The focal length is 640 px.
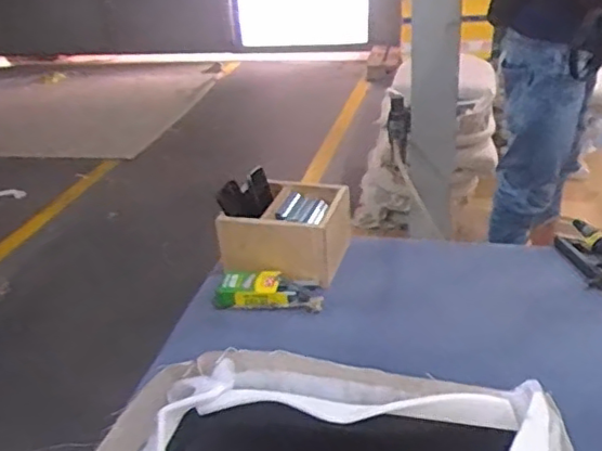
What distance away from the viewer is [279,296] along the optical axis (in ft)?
3.894

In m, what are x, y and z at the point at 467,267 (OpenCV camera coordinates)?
(0.318, 0.080, 1.227)

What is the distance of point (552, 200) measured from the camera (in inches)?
65.14

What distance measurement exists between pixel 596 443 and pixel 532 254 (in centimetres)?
47.8

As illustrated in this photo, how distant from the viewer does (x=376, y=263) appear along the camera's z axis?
1301 millimetres

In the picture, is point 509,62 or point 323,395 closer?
point 323,395

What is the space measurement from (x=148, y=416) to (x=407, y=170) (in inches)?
47.99

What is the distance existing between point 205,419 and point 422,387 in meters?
0.298

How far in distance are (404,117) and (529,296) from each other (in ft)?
2.684

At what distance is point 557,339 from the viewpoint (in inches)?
39.93

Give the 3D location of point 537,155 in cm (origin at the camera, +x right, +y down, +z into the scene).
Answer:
(56.9, -16.8, 154.5)

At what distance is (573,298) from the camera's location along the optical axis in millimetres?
1109

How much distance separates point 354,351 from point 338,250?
265 mm

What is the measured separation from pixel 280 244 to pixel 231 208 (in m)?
0.127

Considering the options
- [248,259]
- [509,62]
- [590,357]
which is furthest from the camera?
[509,62]

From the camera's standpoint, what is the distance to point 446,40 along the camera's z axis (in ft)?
5.455

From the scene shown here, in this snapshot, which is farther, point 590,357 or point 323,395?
point 590,357

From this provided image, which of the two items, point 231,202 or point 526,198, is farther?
point 526,198

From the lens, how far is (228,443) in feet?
2.726

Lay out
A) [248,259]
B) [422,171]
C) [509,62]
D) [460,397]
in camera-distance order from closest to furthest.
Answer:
[460,397], [248,259], [509,62], [422,171]

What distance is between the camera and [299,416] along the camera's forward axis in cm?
85.6

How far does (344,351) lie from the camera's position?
3.487ft

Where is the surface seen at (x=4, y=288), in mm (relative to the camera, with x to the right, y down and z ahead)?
(-1234, 264, 2675)
